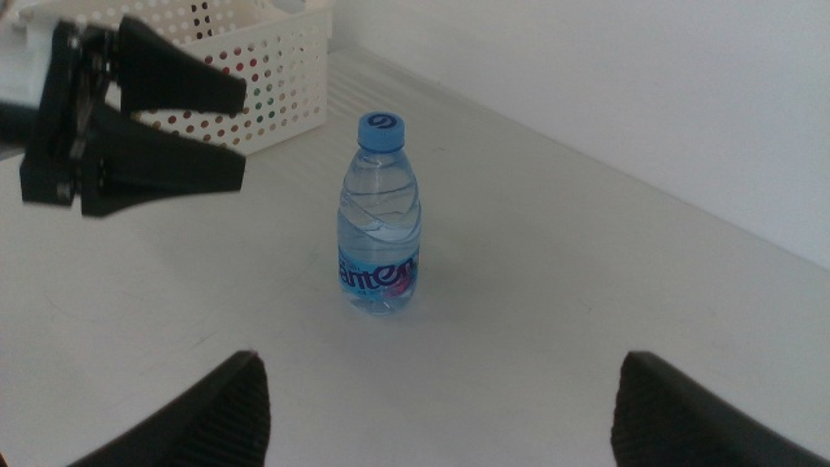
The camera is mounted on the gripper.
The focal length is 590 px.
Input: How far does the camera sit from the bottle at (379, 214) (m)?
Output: About 0.412 m from the camera.
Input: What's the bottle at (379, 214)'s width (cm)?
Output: roughly 5.9 cm
